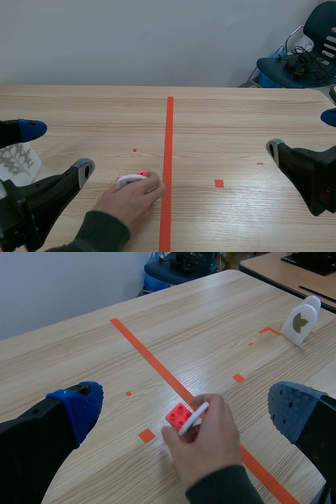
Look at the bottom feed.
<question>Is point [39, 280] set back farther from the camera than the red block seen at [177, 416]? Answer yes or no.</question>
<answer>yes</answer>
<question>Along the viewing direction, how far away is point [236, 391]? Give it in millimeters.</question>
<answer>approximately 389 mm</answer>
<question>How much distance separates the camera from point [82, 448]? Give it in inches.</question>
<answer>approximately 12.1 in</answer>
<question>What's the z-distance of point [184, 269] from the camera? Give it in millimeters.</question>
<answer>approximately 1404 mm</answer>
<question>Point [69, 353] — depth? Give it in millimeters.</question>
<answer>approximately 441 mm</answer>
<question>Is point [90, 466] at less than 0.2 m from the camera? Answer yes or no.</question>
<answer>no</answer>
